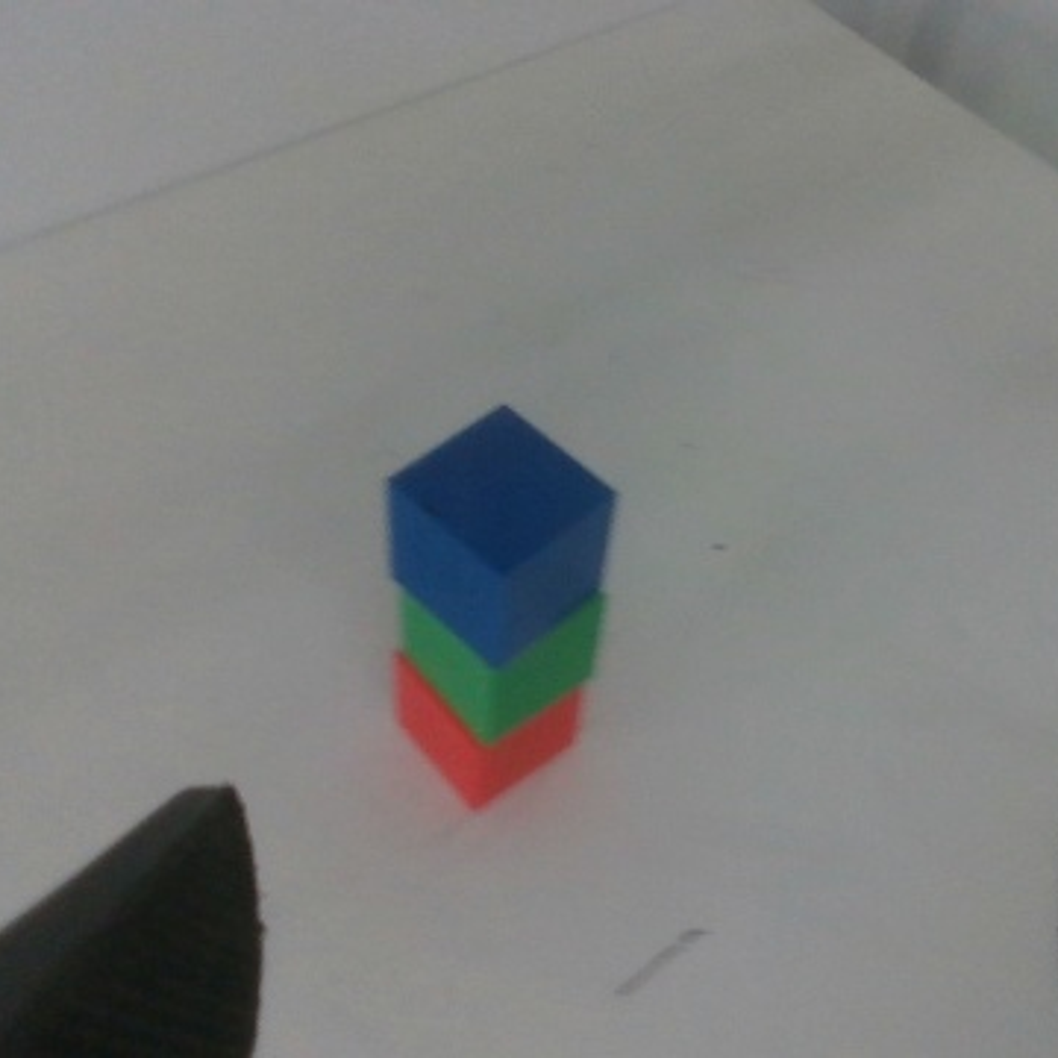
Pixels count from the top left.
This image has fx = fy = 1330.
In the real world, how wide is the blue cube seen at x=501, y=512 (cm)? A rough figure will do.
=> I'd estimate 7 cm.
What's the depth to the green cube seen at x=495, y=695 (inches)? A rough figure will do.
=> It's about 17 in away.
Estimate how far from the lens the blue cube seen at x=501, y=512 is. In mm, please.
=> Approximately 400 mm.
